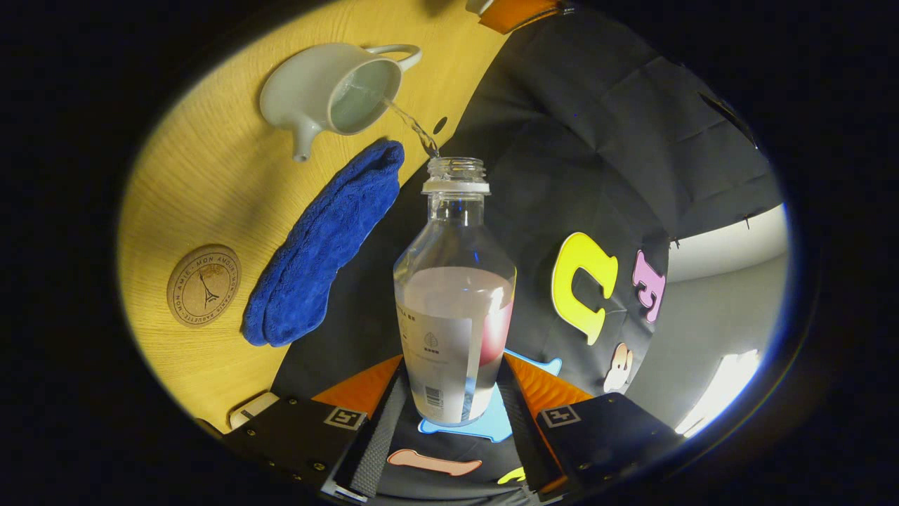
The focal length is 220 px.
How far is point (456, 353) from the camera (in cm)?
8.9
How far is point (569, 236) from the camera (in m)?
0.598
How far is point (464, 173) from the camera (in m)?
0.085
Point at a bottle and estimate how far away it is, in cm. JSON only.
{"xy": [454, 268], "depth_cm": 8.5}
